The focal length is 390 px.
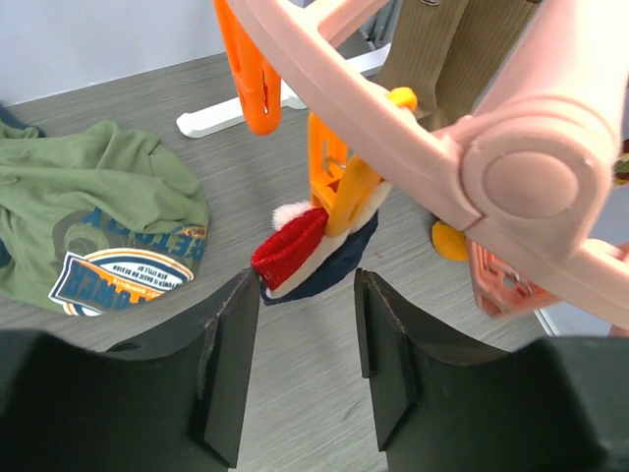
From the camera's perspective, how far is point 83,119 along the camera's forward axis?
0.533m

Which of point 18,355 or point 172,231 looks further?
point 172,231

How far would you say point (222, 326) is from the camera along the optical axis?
93mm

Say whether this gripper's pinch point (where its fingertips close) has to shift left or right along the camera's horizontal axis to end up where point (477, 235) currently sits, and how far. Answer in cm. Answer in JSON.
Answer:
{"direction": "right", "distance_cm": 4.1}

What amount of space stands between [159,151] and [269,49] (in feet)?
1.474

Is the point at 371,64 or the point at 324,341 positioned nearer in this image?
the point at 324,341

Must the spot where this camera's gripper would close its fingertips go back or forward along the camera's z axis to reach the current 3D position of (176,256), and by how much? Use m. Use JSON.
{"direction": "forward", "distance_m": 0.290}

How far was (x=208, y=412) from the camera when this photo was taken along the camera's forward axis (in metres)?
0.083

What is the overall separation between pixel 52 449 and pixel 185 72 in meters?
0.631

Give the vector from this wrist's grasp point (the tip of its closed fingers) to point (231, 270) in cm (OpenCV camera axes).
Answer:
(-10.5, 2.7, 34.0)

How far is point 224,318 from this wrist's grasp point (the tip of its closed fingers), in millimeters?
57

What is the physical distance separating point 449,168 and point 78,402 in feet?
0.251

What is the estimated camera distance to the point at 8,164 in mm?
420

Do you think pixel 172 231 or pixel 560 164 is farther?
pixel 172 231

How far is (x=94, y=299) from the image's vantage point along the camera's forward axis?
43.1 cm

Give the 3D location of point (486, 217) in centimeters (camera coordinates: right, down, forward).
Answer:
(3.8, -0.4, 8.5)

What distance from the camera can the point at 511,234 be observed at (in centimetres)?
8.4

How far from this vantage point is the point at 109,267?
1.373 feet

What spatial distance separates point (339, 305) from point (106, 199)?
301mm

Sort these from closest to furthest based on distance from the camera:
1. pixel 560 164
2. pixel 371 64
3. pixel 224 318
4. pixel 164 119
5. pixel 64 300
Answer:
pixel 560 164 → pixel 224 318 → pixel 64 300 → pixel 164 119 → pixel 371 64

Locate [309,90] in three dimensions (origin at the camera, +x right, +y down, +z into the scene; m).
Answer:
(-0.002, -0.035, 0.092)

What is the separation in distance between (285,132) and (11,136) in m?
0.356

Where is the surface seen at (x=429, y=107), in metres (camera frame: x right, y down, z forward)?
(0.131, -0.147, 0.440)

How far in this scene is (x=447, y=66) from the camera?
1.385 ft

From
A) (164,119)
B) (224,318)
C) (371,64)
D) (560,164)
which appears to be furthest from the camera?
(371,64)

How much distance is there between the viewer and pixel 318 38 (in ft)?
0.282

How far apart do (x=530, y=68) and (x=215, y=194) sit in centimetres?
47.8
